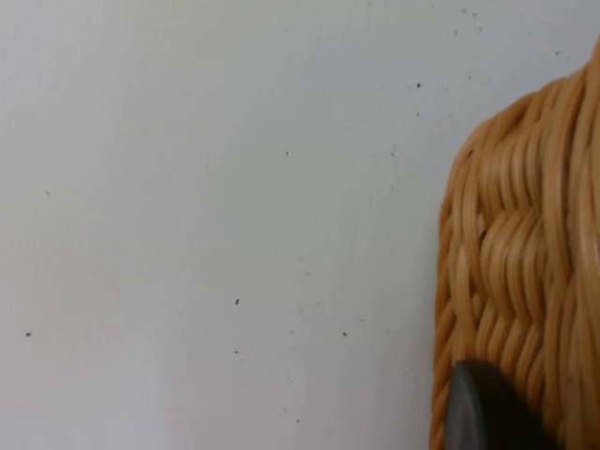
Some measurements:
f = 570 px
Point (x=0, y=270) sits 13 centimetres from the camera.
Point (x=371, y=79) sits 17 centimetres from the camera.
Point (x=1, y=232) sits 13 centimetres from the camera.
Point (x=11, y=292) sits 14 centimetres from the camera.
